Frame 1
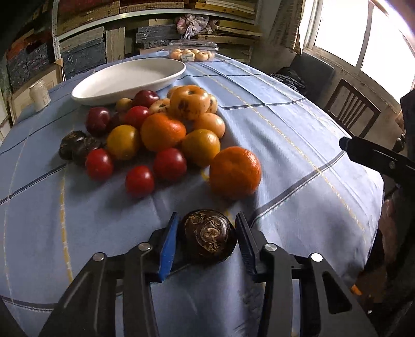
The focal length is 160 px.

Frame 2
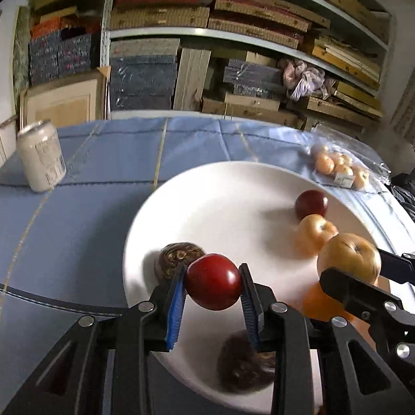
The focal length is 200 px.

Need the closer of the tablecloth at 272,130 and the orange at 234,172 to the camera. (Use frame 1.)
orange

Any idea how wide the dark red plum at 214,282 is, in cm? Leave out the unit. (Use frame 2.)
3.0

